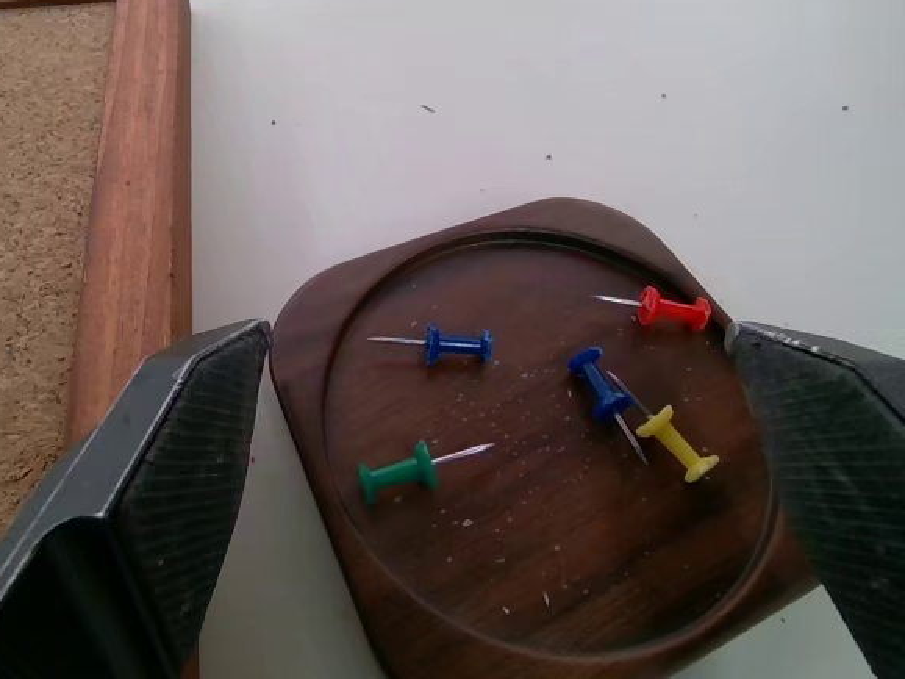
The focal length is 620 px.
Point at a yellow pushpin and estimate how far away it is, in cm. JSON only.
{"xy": [660, 427], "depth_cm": 11.8}
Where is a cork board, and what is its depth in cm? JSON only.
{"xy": [3, 85], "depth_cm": 16.1}
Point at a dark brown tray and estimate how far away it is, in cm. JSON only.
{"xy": [558, 557], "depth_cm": 10.5}
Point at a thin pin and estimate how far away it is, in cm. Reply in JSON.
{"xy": [472, 451], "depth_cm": 11.6}
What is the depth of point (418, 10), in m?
0.215
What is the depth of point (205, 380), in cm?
7.6
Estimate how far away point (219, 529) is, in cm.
7.9
